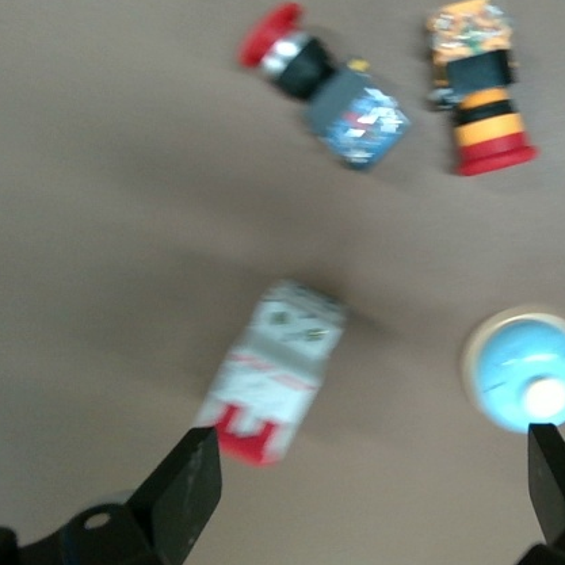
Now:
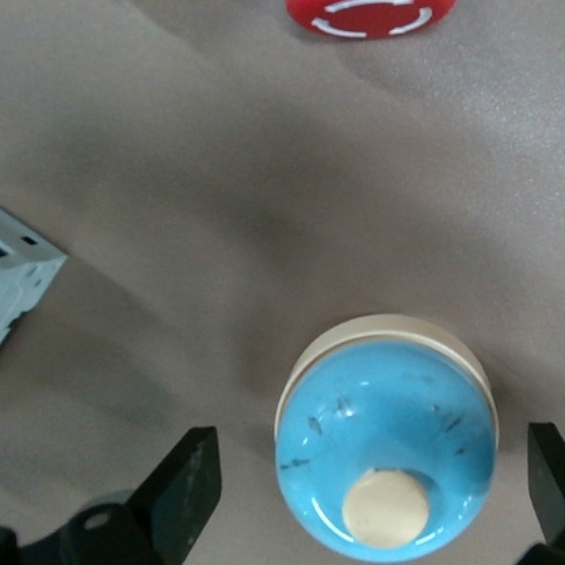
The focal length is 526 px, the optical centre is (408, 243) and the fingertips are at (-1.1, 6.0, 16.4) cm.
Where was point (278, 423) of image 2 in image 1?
[473, 369]
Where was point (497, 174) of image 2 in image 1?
out of view
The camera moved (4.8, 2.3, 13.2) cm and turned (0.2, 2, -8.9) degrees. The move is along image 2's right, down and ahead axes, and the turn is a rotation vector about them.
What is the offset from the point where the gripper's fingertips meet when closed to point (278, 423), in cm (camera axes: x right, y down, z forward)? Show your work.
Same point in image 1: (473, 369)
Lens distortion: small
Without the rotation = (473, 369) rotated by (-0.2, -2, 8.9) degrees = (434, 378)
Shift in x = 434 − 278 = 156 px
Pixels from centre = 434 − 408 = 26 px
Depth = (focal length × move right − pixels from centre × move ahead) / shift = (526 × 4.8 − 26 × 13.2) / 156 = (2524.8 − 343.2) / 156 = 2181.6 / 156 = 14.0 cm
Right of the camera = (x − centre x) × depth / focal length = (278 − 408) × 14.0 / 526 = -3.5 cm
Down from the camera = (y − centre y) × depth / focal length = (423 − 243) × 14.0 / 526 = 4.8 cm
From the fingertips = (right, down, depth) − fingertips = (-3.5, 4.8, 14.0) − (-1.1, 6.0, 16.4) = (-2.4, -1.2, -2.4) cm
Between the fingers? maybe
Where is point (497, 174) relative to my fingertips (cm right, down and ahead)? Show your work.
Same point in image 1: out of view, so can't triangulate
Depth ≈ 14.5 cm
Right of the camera = (x − centre x) × depth / focal length = (497 − 408) × 14.5 / 526 = 2.5 cm
Down from the camera = (y − centre y) × depth / focal length = (174 − 243) × 14.5 / 526 = -1.9 cm
From the fingertips = (right, down, depth) − fingertips = (2.5, -1.9, 14.5) − (-1.1, 6.0, 16.4) = (3.6, -7.9, -1.9) cm
Between the fingers? no
